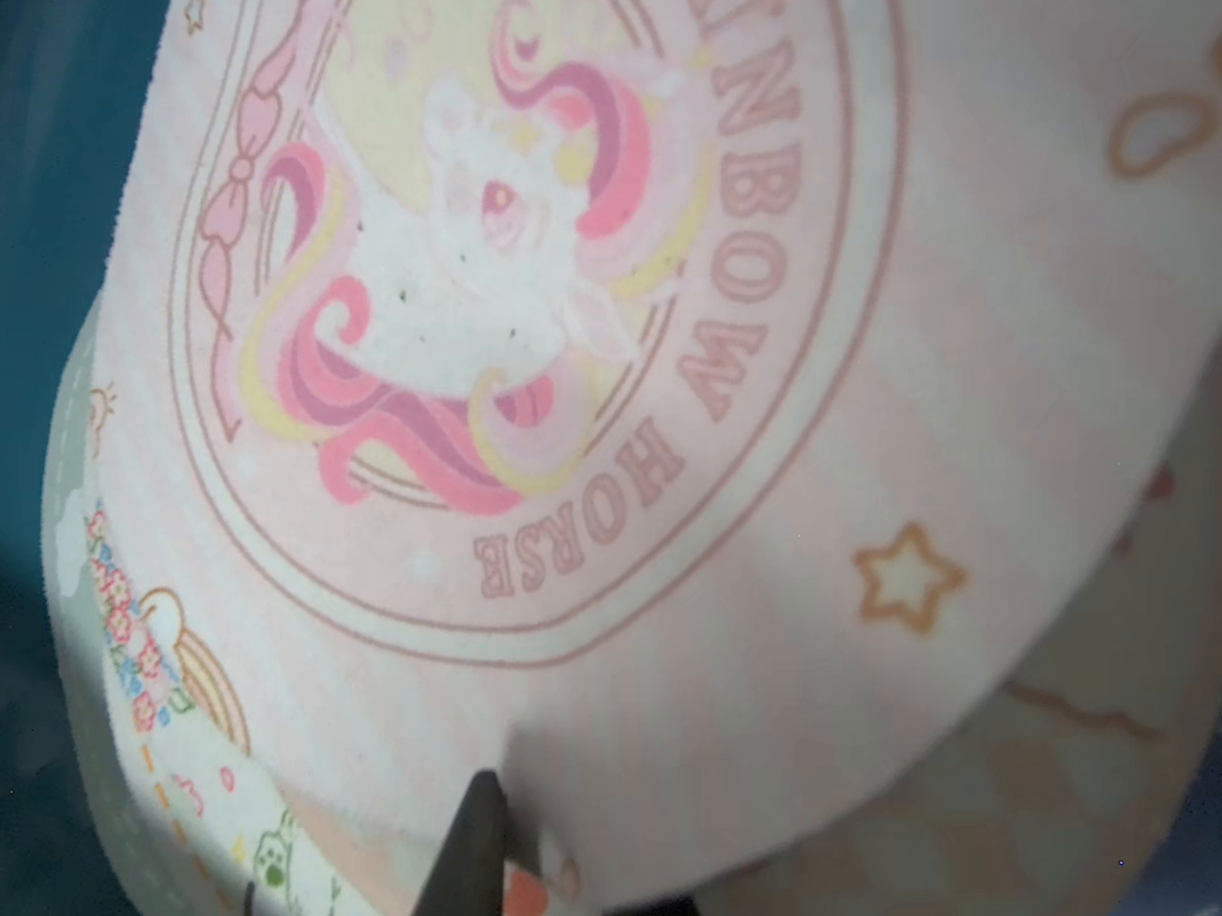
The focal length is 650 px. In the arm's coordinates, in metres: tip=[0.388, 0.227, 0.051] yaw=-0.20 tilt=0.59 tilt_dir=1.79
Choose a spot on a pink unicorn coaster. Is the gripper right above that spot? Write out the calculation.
Pink unicorn coaster: at (564, 276)
Spot straight below the gripper: (563, 812)
Offset right in the picture ≈ 0.004 m
Offset up in the picture ≈ 0.069 m
Picture right, in the arm's axes = (cos(yaw), sin(yaw)) = (cos(-0.20), sin(-0.20)) = (0.980, -0.199)
Picture up, in the arm's axes = (-sin(yaw), cos(yaw)) = (0.199, 0.980)
Move = offset right × picture right + offset up × picture up = 0.004 × (0.980, -0.199) + 0.069 × (0.199, 0.980) = (0.018, 0.067) m
Target = tip + move = (0.388, 0.227) + (0.018, 0.067) = (0.406, 0.294) m
Distance to move = √(0.018² + 0.067²) = 0.069 m
Lined up (within 0.02 m)? 0.069 ≥ 0.02, so no
